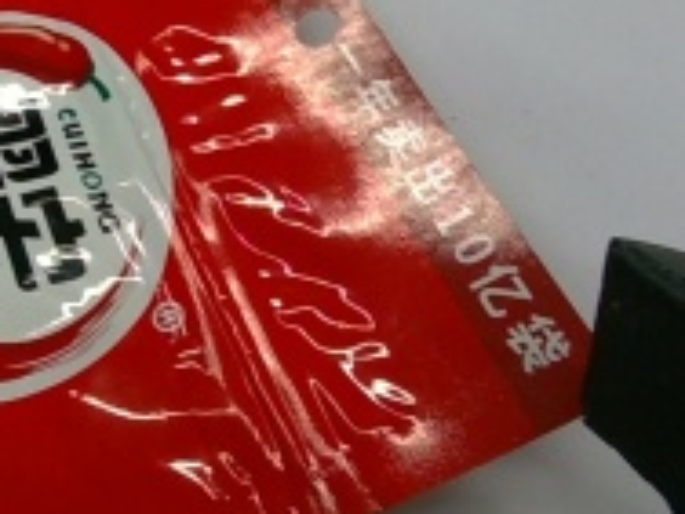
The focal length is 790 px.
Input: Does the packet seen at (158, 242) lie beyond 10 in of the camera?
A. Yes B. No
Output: B
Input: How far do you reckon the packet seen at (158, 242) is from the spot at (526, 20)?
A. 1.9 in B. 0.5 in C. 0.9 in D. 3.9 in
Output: D
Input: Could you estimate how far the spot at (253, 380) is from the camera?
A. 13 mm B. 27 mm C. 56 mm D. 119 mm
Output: D
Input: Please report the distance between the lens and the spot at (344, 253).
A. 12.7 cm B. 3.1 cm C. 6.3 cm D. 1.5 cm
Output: A
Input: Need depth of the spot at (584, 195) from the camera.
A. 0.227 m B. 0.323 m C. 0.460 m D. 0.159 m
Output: D
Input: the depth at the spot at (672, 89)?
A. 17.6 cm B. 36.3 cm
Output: A
